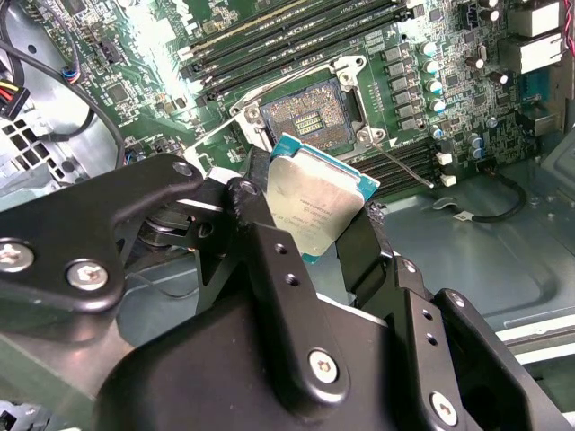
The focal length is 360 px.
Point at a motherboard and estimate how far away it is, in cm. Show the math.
Position in the image: (432, 84)
Edge pixels: (94, 100), (549, 100)
Apparent span = 549 - 94 = 455 px
Physical span ≈ 32.4 cm
Depth = focal length · physical span / apparent span = 360 · 32.4 / 455 = 25.6 cm
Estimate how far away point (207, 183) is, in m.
0.116
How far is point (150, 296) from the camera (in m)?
0.330
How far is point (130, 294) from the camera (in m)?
0.348
